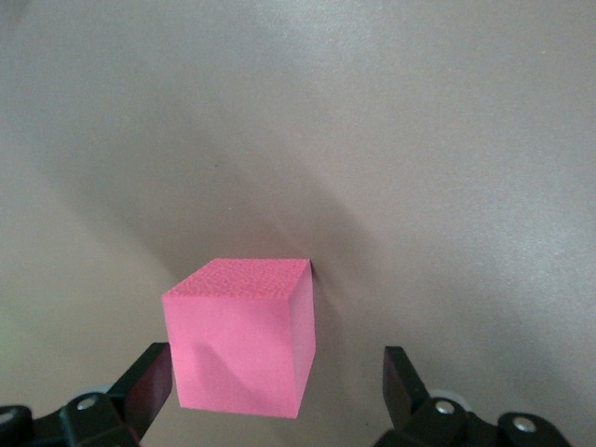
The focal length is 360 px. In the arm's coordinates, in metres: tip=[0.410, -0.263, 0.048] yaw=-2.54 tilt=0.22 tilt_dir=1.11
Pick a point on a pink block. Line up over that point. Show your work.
Pink block: pixel (240, 316)
Going straight down, the gripper lands at: (278, 363)
Error right in the picture ≈ -0.015 m
Error up in the picture ≈ 0.024 m
Picture right, in the arm's axes = (cos(yaw), sin(yaw)) = (cos(-2.54), sin(-2.54)) = (-0.824, -0.566)
Picture up, in the arm's axes = (-sin(yaw), cos(yaw)) = (0.566, -0.824)
Move = error right × picture right + error up × picture up = -0.015 × (-0.824, -0.566) + 0.024 × (0.566, -0.824) = (0.026, -0.011) m
Target = tip + move = (0.410, -0.263) + (0.026, -0.011) = (0.436, -0.274) m
Distance to move = √(0.026² + (-0.011)²) = 0.028 m
Lined up already (within 0.02 m)? 0.028 ≥ 0.02, so no
